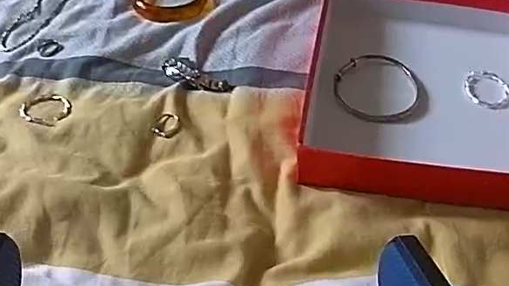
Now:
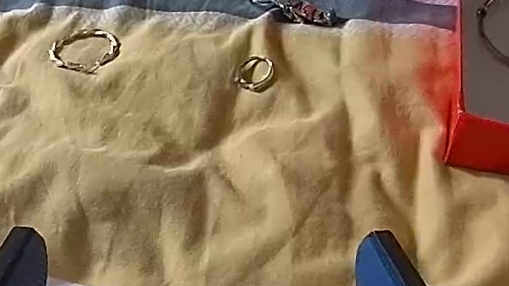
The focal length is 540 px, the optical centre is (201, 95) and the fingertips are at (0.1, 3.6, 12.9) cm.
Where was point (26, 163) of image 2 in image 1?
[7, 185]
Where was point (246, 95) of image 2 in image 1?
[159, 140]
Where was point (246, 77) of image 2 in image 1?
[160, 128]
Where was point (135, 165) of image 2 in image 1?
[82, 185]
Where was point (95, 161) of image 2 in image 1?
[55, 183]
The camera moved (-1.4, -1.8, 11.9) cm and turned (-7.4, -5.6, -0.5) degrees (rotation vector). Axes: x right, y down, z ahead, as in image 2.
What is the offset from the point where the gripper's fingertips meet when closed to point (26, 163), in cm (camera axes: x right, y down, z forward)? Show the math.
In image 1: (7, 185)
Lens distortion: too large to triangulate
Estimated depth ≈ 24.6 cm
Right of the camera ≈ -8.3 cm
Down from the camera ≈ 3.2 cm
Offset = (right, down, depth) - fingertips = (-8.3, 3.2, 24.6) - (0.1, 3.6, 12.9) = (-8.4, -0.4, 11.7) cm
Would the fingertips close on that exact spot? no
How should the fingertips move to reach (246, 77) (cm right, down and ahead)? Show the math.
In image 1: (160, 128)
Lens distortion: small
With the camera's turn undone = (160, 128) rotated by (7.4, 5.6, 0.5) degrees = (213, 58)
Parallax in x = 213 - 246 = -33 px
Pixels from centre = 213 - 201 = 12 px
Depth = (focal length × move right - pixels from centre × move ahead) / parallax = (540 × (-1.4) - 12 × 11.9) / (-33) = (-756 - 142.8) / (-33) = -898.8 / (-33) = 27.2 cm
Right of the camera = (x - centre x) × depth / focal length = (246 - 201) × 27.2 / 540 = 2.3 cm
Down from the camera = (y - centre y) × depth / focal length = (77 - 95) × 27.2 / 540 = -0.9 cm
Offset = (right, down, depth) - fingertips = (2.3, -0.9, 27.2) - (0.1, 3.6, 12.9) = (2.2, -4.5, 14.3) cm
Would the fingertips close on that exact spot? no
